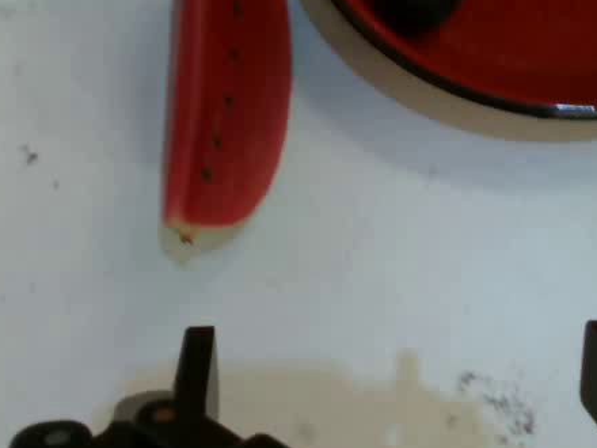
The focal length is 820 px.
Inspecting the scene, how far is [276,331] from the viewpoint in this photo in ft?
1.185

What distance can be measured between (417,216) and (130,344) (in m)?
0.139

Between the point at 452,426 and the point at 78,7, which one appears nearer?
the point at 452,426

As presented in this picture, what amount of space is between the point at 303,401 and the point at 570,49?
191mm

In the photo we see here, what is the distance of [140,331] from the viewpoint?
36.6 cm

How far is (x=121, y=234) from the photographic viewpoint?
374mm

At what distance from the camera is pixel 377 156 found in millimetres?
367

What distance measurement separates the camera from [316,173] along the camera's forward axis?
1.210 ft

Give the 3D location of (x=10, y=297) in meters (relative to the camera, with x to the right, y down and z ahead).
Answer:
(-0.133, 0.034, 0.374)

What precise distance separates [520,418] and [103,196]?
20.5 centimetres

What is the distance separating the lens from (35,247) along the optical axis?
1.235ft

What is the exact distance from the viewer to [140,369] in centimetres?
36.4

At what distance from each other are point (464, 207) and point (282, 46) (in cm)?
10.4

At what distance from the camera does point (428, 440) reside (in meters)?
0.349

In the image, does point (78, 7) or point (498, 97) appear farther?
point (78, 7)

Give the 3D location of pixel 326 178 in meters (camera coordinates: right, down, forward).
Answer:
(0.012, -0.020, 0.368)
